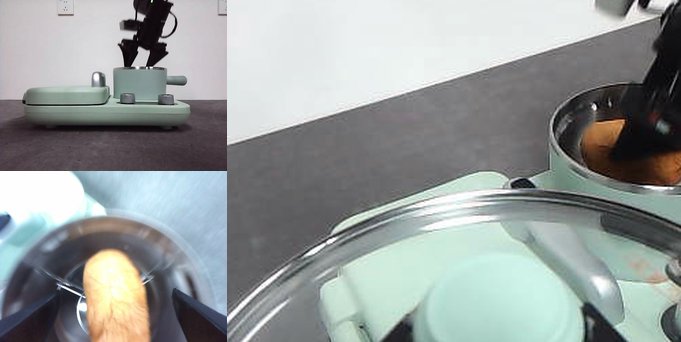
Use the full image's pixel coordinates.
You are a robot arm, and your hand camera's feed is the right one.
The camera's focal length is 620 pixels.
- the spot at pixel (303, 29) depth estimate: 755 millimetres
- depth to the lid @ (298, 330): 170 millimetres
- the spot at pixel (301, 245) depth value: 625 millimetres
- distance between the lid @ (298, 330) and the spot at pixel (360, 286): 22 millimetres
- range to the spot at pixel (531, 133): 754 millimetres
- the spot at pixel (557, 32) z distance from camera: 929 millimetres
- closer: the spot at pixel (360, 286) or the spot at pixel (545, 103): the spot at pixel (360, 286)
